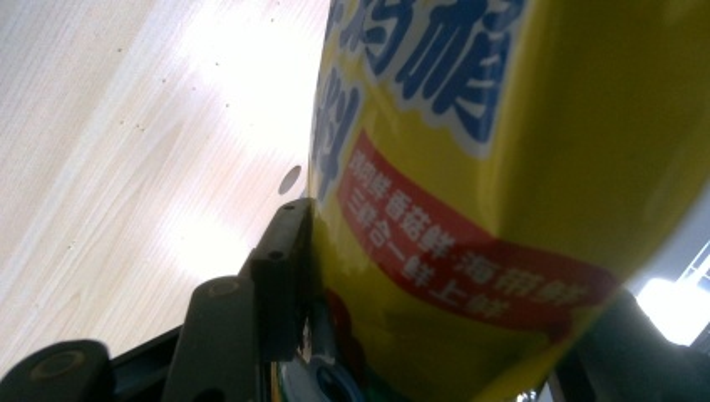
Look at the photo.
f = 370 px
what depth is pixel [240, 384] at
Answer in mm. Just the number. 49
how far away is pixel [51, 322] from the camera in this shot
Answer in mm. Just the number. 253
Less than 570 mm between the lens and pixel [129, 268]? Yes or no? yes
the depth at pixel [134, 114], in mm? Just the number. 211
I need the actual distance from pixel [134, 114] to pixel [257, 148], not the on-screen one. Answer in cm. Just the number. 15.8
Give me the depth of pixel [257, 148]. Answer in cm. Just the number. 36.6
